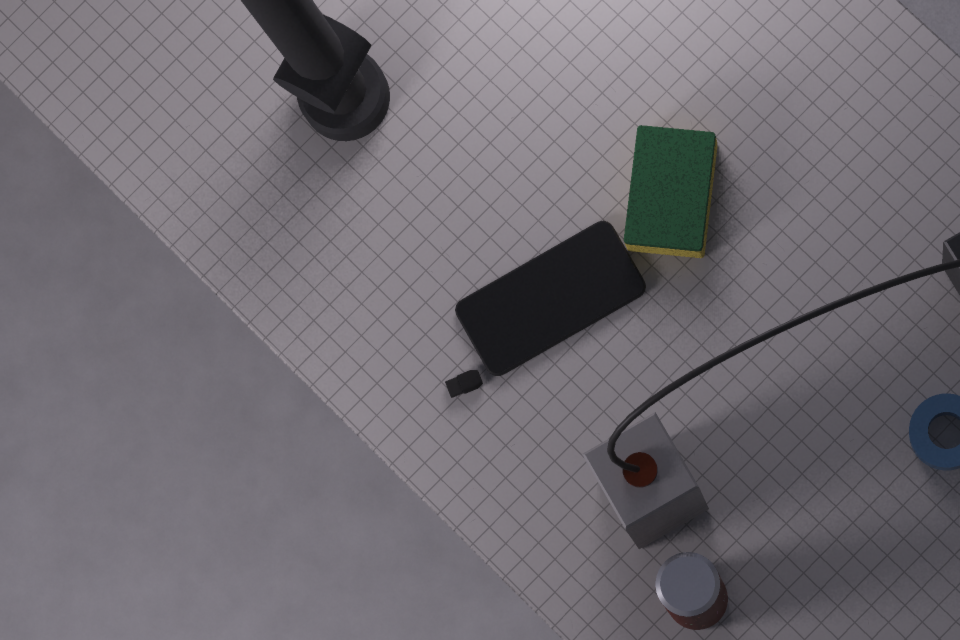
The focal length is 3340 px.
* **camera depth of the sponge at pixel (670, 191) (m):** 2.9
* **camera depth of the can at pixel (691, 590) (m):** 2.7
* **camera depth of the spot at (499, 21) (m):** 3.0
